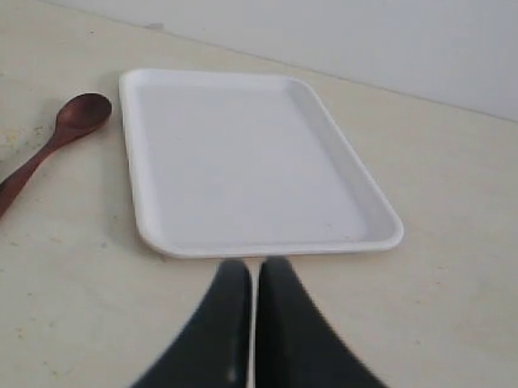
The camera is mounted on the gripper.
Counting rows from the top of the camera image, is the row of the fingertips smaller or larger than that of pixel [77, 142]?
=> The row number is larger for the fingertips.
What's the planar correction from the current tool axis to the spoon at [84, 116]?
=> It's 14.0 centimetres left and 8.4 centimetres down in the gripper's frame.
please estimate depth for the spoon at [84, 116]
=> Somewhere near 50.0 centimetres.
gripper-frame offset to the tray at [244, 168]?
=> The fingertips will meet the tray at [244, 168] after a gripper-frame move of 0.8 centimetres left, 12.4 centimetres down and 35.6 centimetres forward.
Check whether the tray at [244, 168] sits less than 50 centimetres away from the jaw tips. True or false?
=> true
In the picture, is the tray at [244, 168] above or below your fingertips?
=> In the picture, the tray at [244, 168] is above the fingertips.
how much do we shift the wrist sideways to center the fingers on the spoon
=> 14.0 centimetres left or so.
